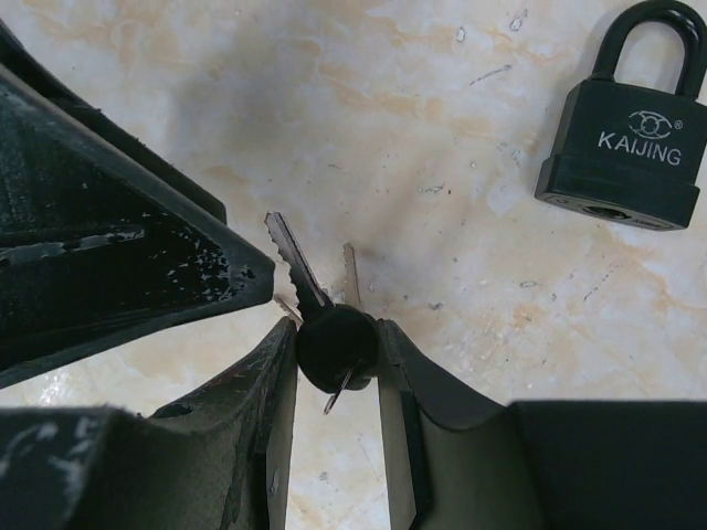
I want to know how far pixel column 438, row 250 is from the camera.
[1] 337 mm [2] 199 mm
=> 2
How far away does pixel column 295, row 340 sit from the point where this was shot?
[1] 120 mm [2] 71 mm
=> 1
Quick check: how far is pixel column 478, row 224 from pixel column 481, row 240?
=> 7 mm.
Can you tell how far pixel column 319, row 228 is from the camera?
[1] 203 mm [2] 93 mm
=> 1
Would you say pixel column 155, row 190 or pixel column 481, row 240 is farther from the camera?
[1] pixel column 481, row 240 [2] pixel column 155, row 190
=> 1
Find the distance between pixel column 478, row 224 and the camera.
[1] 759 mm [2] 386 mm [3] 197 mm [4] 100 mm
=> 3
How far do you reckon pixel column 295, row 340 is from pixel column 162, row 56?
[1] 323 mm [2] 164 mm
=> 2
